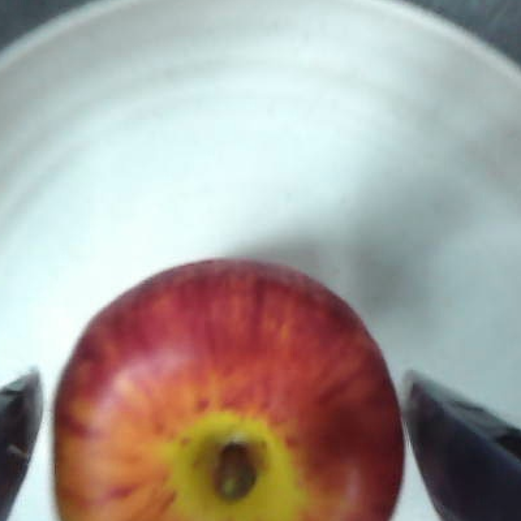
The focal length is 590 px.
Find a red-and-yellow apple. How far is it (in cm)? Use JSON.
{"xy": [228, 420], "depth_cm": 9.7}
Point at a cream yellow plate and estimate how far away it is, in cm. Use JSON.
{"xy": [190, 121], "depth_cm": 15.1}
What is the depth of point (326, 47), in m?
0.14
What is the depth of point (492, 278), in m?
0.15
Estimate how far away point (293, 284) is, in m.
0.10
